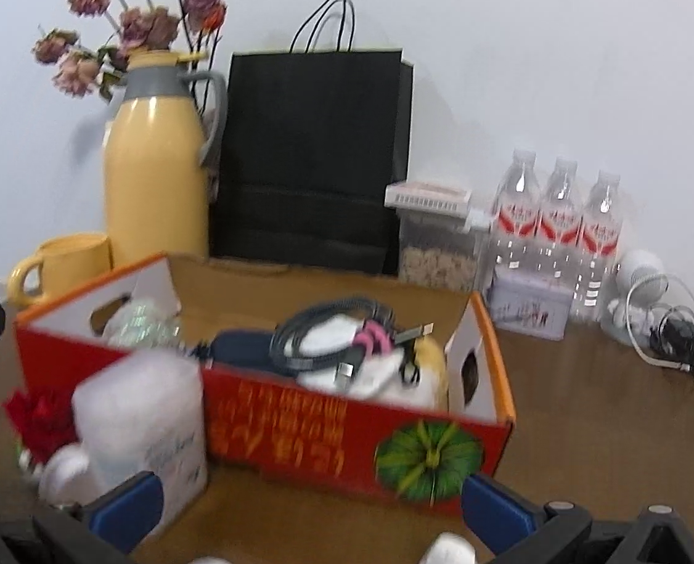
> So how far away from us is the spot at x=251, y=143 in this picture?
About 62.8 cm
> Not the pixel distance, the real one: how far is the spot at x=318, y=95 from the spot at x=641, y=367?
About 54.5 cm
> please estimate depth for the spot at x=542, y=201
About 60.3 cm
